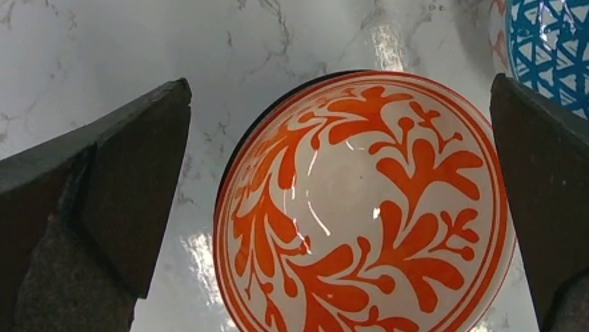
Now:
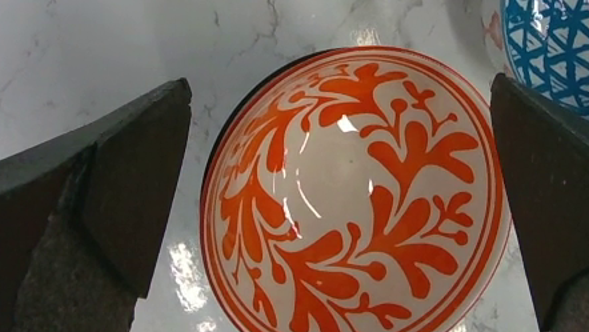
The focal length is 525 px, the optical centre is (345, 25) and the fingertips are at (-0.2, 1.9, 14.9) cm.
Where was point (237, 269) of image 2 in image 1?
[249, 285]
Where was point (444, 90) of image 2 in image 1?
[449, 111]
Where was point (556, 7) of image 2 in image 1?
[565, 20]
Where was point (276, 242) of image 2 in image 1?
[288, 256]
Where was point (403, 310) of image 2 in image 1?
[410, 323]
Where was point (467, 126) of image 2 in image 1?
[471, 145]
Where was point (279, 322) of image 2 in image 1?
out of view
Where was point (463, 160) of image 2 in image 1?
[469, 177]
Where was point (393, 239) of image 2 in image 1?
[402, 253]
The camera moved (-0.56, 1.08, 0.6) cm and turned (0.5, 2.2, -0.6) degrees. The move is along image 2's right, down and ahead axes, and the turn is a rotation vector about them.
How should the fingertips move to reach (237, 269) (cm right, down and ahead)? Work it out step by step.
Same point in image 1: (249, 285)
Lens distortion: small
Corrected for the turn = (249, 285) rotated by (-0.5, -2.2, 0.6) degrees = (225, 292)
Disparity in y = 292 - 269 = 23 px
Pixels from centre = 292 - 25 = 267 px
Depth = (focal length * move down - pixels from centre * move ahead) / disparity = (525 * 1.08 - 267 * 0.6) / 23 = (567 - 160.2) / 23 = 406.8 / 23 = 17.7 cm
Right of the camera = (x - centre x) * depth / focal length = (237 - 345) * 17.7 / 525 = -3.6 cm
Down from the camera = (y - centre y) * depth / focal length = (269 - 25) * 17.7 / 525 = 8.2 cm
From the fingertips = (right, down, depth) - fingertips = (-3.6, 8.2, 17.7) - (-0.2, 1.9, 14.9) = (-3.4, 6.3, 2.8) cm
If I closed now, would that point be between the fingertips? no
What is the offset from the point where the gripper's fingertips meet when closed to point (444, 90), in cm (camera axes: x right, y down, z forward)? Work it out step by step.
Same point in image 1: (449, 111)
Lens distortion: small
Corrected for the turn = (449, 111) rotated by (-0.5, -2.2, 0.6) degrees = (427, 116)
Disparity in y = 116 - 90 = 26 px
Pixels from centre = 116 - 25 = 91 px
Depth = (focal length * move down - pixels from centre * move ahead) / disparity = (525 * 1.08 - 91 * 0.6) / 26 = (567 - 54.6) / 26 = 512.4 / 26 = 19.7 cm
Right of the camera = (x - centre x) * depth / focal length = (444 - 345) * 19.7 / 525 = 3.7 cm
Down from the camera = (y - centre y) * depth / focal length = (90 - 25) * 19.7 / 525 = 2.4 cm
From the fingertips = (right, down, depth) - fingertips = (3.7, 2.4, 19.7) - (-0.2, 1.9, 14.9) = (3.9, 0.5, 4.8) cm
If I closed now, would that point be between the fingertips? no
